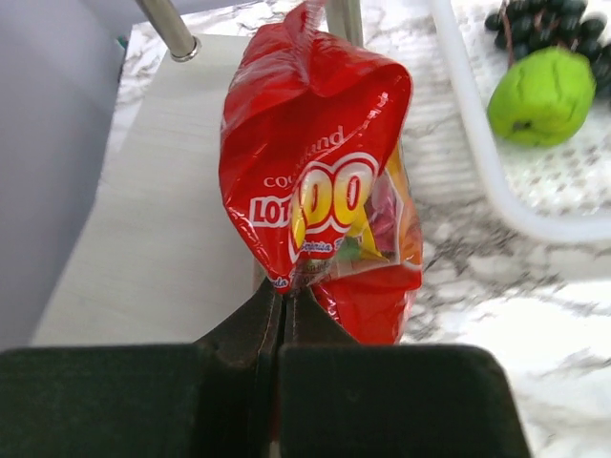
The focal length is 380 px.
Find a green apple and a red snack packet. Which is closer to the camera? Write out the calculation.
Green apple: pixel (539, 104), depth ≈ 25.8 cm
Red snack packet: pixel (317, 200), depth ≈ 10.1 cm
Comparison: 10.1 < 25.8
Closer to the camera: red snack packet
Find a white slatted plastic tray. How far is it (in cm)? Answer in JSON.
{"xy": [550, 193], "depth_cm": 29.7}
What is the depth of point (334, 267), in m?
0.137
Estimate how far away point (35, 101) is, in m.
0.373
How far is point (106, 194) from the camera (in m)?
0.319
